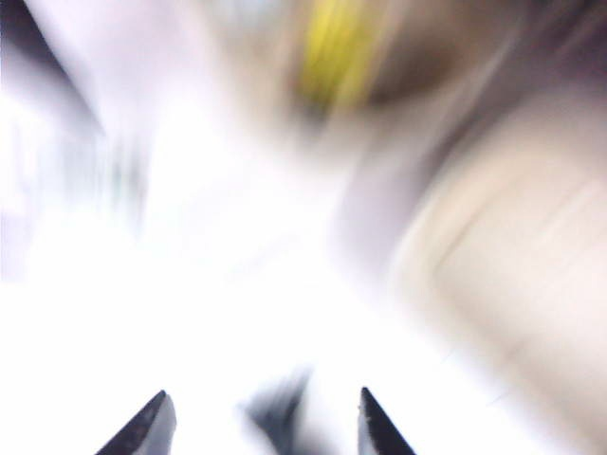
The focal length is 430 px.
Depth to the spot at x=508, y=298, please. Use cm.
21.2
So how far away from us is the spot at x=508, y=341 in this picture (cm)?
21.1
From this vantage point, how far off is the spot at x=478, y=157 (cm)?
21.7
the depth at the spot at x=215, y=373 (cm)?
21.8
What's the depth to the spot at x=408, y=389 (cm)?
21.5
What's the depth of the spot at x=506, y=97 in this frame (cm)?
21.9
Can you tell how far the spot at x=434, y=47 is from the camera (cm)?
22.0
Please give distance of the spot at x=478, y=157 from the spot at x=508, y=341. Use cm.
9.2
